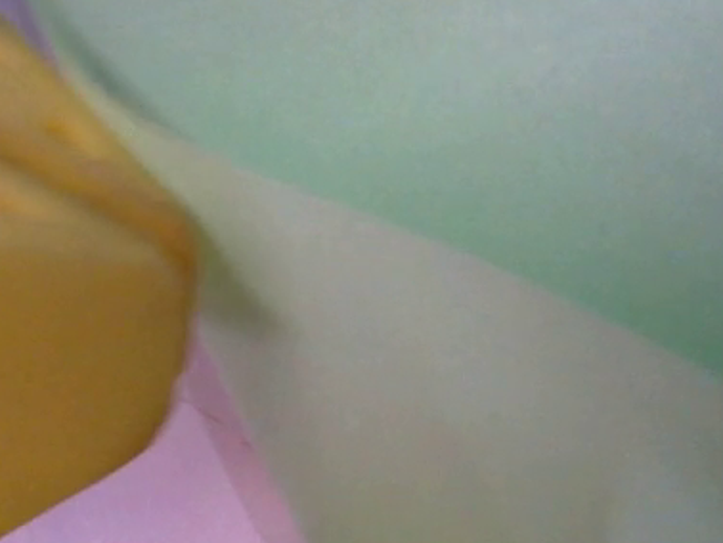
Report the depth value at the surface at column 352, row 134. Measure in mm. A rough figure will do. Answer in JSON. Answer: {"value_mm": 73}
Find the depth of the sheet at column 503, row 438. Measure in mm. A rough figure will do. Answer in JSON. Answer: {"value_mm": 68}
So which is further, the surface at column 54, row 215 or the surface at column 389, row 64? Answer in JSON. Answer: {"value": "surface at column 389, row 64"}
